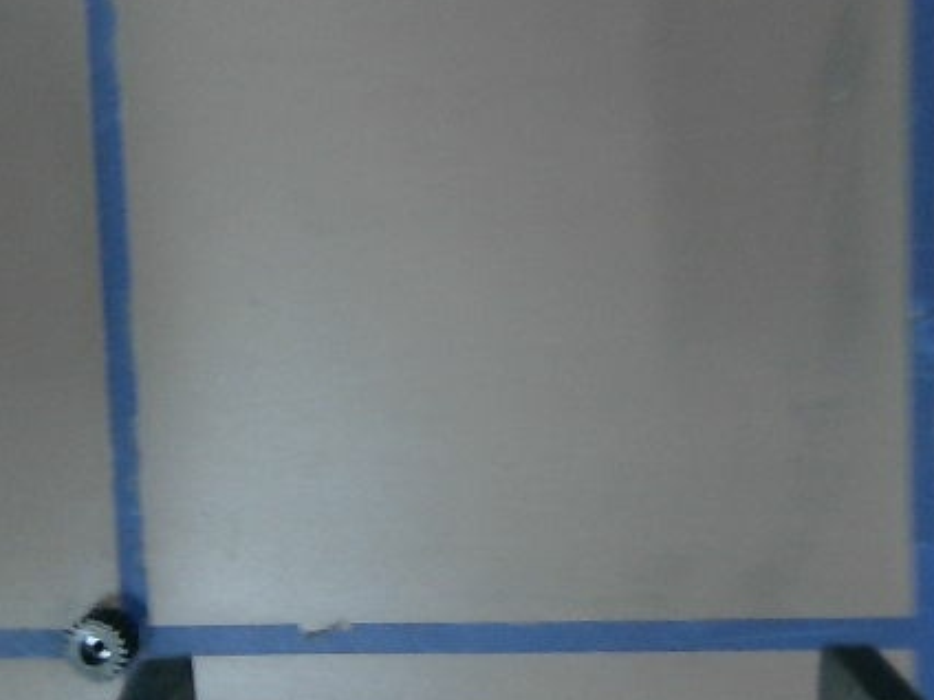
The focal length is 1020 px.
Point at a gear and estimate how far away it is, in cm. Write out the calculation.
Pixel: (100, 646)
Edge pixels: (78, 668), (129, 616)
Size in pixels = √((129 − 78)² + (668 − 616)²) = 73 px
True size ≈ 2.5 cm
Distance from the camera = focal length × true size ÷ size in pixels = 1020 × 2.5 ÷ 73 = 34.9 cm
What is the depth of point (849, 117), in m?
0.30
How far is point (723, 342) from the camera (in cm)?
30.5
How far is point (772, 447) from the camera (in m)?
0.31
